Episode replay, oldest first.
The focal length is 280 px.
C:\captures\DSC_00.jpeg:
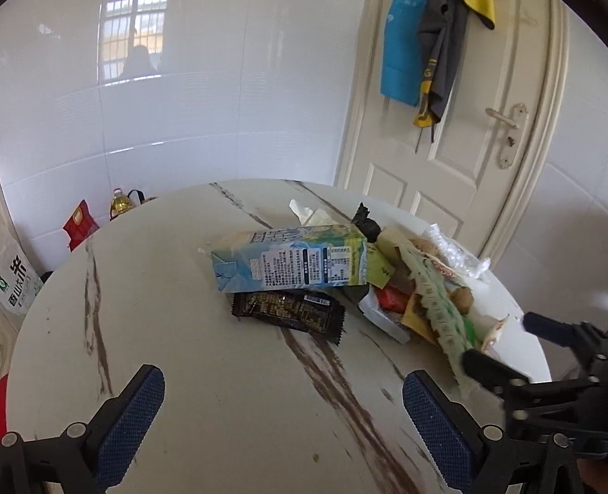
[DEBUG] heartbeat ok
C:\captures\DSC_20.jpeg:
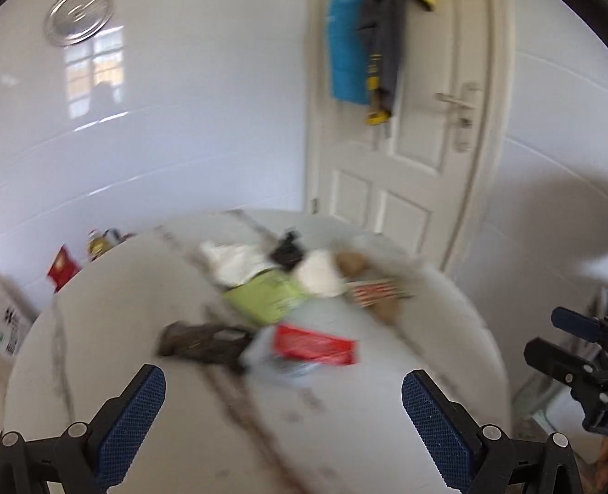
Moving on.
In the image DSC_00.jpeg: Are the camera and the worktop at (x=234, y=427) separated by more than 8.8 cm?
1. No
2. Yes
2. Yes
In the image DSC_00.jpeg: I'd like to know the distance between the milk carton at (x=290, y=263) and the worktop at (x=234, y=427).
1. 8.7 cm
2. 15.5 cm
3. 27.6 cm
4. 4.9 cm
2. 15.5 cm
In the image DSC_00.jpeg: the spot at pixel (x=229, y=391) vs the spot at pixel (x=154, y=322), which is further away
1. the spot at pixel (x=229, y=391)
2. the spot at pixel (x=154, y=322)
2. the spot at pixel (x=154, y=322)
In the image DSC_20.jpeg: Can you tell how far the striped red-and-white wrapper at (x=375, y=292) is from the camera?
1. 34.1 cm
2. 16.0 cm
1. 34.1 cm
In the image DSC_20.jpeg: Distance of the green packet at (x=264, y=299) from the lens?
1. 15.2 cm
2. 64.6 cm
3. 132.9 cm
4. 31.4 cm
4. 31.4 cm
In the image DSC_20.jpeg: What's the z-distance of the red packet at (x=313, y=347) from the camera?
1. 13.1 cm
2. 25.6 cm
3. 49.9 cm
2. 25.6 cm
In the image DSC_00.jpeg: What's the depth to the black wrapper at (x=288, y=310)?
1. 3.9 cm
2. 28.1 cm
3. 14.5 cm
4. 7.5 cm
2. 28.1 cm
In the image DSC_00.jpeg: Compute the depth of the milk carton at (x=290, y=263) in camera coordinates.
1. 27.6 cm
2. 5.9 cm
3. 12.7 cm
1. 27.6 cm
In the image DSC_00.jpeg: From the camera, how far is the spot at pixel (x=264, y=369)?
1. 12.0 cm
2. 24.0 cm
2. 24.0 cm
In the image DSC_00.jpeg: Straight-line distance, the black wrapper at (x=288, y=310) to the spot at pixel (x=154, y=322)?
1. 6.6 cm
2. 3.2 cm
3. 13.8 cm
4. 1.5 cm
3. 13.8 cm
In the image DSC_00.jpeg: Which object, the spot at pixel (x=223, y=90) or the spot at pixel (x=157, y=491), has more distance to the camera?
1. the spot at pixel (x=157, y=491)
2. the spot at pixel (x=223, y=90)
2. the spot at pixel (x=223, y=90)
